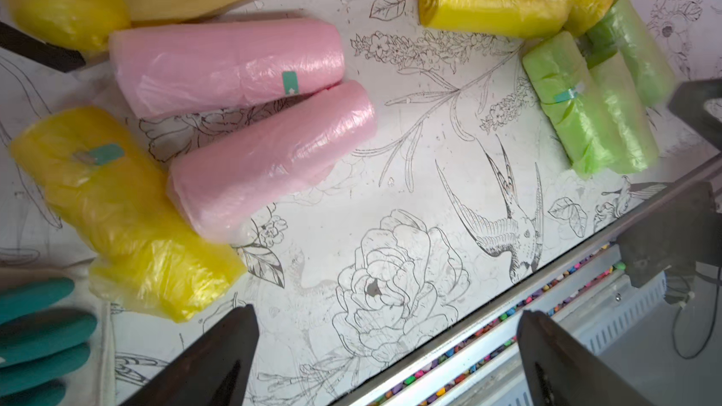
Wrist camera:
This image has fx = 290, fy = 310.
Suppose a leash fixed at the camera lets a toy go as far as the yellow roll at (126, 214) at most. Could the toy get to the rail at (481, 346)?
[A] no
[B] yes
A
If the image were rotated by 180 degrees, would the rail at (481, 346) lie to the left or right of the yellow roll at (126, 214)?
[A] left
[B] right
A
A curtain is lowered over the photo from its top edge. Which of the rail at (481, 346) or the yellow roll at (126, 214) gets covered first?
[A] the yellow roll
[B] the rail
A
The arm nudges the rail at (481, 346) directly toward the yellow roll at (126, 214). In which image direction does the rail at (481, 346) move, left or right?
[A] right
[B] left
B
